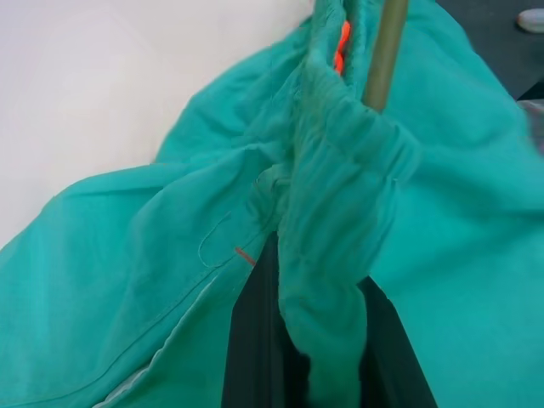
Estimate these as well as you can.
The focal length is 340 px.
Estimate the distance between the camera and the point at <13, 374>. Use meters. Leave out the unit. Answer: 0.137
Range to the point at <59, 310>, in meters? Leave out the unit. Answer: 0.140
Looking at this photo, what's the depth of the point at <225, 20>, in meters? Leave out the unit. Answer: 0.252
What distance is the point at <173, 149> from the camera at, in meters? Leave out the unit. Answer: 0.163
